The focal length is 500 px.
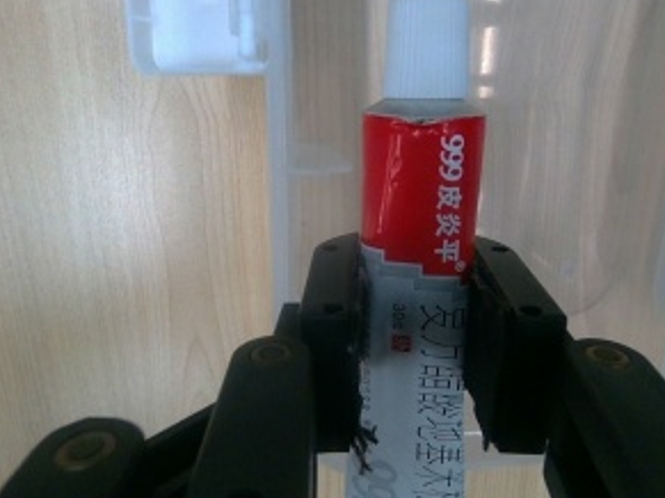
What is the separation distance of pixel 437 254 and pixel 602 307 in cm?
22.7

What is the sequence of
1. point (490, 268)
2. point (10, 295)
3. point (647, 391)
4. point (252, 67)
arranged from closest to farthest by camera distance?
point (647, 391) < point (490, 268) < point (252, 67) < point (10, 295)

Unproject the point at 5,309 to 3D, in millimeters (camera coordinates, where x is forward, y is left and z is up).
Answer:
(241, 153, -29)

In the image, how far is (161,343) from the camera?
253 millimetres

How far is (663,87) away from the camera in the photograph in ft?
0.778

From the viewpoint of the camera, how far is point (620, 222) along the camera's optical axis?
256 millimetres

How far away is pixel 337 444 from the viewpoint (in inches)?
3.22

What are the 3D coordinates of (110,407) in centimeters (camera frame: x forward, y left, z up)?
(26.1, 11.4, -8.2)

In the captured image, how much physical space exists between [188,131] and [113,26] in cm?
5.0

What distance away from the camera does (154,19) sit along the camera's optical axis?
153 millimetres

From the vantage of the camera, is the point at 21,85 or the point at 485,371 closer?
the point at 485,371

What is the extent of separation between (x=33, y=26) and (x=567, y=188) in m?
0.252

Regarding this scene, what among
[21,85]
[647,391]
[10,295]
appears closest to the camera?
[647,391]

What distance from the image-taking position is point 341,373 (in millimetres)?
78

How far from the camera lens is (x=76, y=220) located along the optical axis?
0.762 ft

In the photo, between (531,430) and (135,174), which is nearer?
(531,430)

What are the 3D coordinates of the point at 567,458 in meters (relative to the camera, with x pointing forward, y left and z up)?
(0.069, -0.034, -0.030)

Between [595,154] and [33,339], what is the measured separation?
292mm

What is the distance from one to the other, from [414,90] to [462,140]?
0.014m

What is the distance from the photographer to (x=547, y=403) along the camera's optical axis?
0.252 ft

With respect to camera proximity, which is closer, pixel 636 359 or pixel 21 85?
pixel 636 359

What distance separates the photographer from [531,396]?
7.7cm

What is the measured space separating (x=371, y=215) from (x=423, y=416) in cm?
3.9
